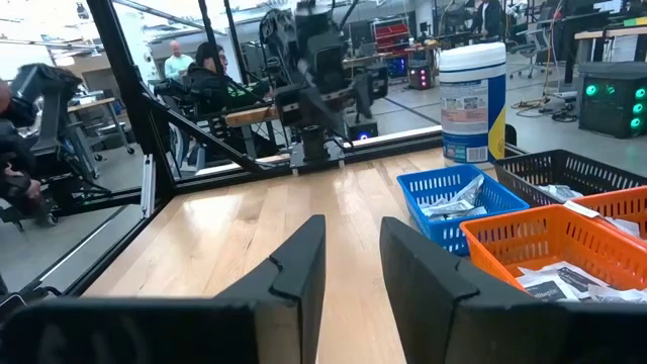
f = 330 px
Q1. Need the left-right offset of the blue bin at (x=437, y=183) wrt the fingertips. Roughly is fine.
A1. 6 inches right.

Q2. Need the left-right offset of the white packet at (x=544, y=286) wrt the fingertips. Roughly is fine.
A2. 8 inches right.

Q3. Need the left-right offset of the orange bin at (x=533, y=238) wrt the fingertips. Roughly is fine.
A3. 9 inches right.

